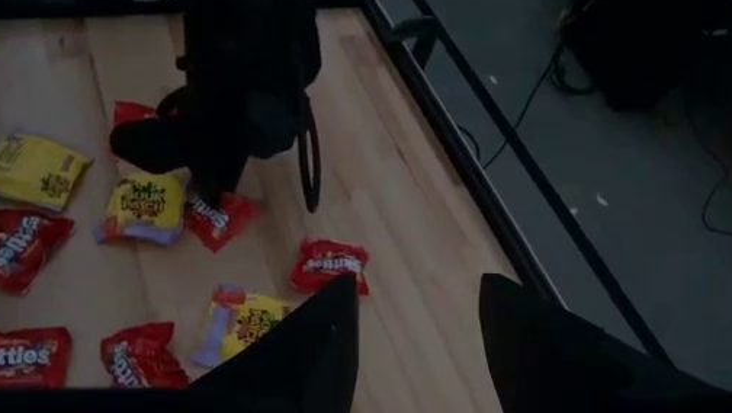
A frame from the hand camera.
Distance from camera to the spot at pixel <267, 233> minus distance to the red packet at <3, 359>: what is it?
Approx. 13.0 centimetres
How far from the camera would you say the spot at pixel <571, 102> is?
Approx. 224.9 centimetres
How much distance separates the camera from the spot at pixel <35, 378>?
Approx. 37.3 centimetres
